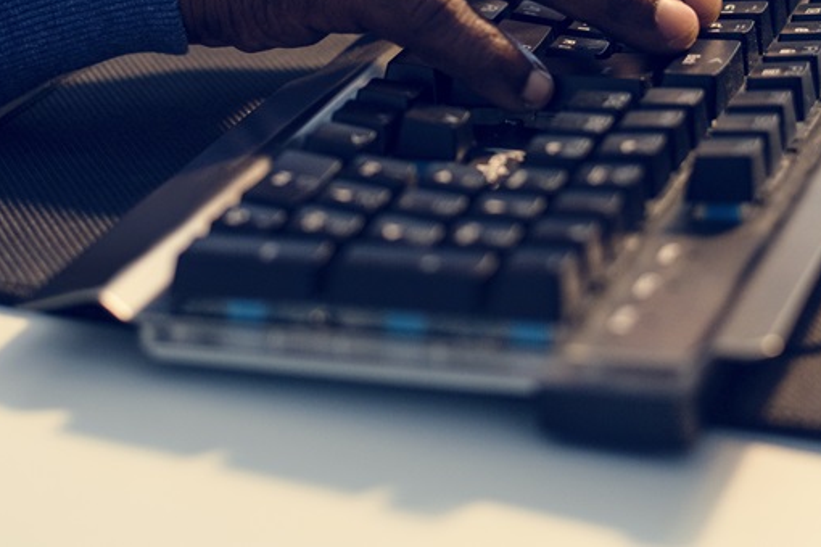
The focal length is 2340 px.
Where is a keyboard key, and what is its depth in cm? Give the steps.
Location: (411, 277)
Opposite edges: (327, 275), (490, 279)
Size in the image = √((490 − 327)² + (279 − 275)²) = 163 px
True size ≈ 3.8 cm
Distance = focal length × true size / size in the image = 2340 × 3.8 / 163 = 54.6 cm
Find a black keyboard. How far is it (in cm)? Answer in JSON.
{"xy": [578, 177], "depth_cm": 57.8}
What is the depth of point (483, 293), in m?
0.537
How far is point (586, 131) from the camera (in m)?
0.605
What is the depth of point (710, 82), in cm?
62.8
